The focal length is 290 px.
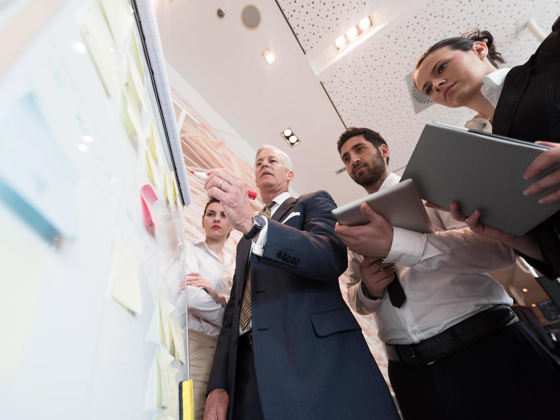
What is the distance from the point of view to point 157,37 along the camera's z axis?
57 cm

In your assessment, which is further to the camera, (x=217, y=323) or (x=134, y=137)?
(x=217, y=323)

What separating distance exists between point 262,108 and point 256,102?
0.08 metres

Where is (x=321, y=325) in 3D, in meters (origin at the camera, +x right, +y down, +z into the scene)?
(0.12, 0.32, 0.83)

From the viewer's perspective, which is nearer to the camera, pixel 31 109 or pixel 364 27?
pixel 31 109

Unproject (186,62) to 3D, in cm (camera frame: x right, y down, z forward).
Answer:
(-78, -122, 243)

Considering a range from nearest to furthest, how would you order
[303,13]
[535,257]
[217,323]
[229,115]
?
[535,257] < [217,323] < [303,13] < [229,115]

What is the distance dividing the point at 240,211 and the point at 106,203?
0.53 metres

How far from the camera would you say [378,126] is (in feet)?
9.34

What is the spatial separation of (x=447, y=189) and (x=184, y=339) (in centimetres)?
76

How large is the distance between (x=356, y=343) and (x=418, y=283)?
38 centimetres

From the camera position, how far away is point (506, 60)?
2.42m

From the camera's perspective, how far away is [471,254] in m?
0.97

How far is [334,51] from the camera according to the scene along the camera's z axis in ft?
7.70

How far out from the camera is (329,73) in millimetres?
2438

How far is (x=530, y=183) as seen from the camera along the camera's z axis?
2.17 feet

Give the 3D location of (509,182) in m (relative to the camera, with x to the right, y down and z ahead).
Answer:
(0.52, -0.06, 0.69)

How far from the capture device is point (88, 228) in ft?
0.86

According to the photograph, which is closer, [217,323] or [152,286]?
[152,286]

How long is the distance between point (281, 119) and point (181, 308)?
2.48 metres

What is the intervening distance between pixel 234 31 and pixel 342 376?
2.38 m

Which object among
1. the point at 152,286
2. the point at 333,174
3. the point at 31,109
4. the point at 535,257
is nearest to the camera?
the point at 31,109

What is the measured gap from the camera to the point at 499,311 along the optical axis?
95 cm
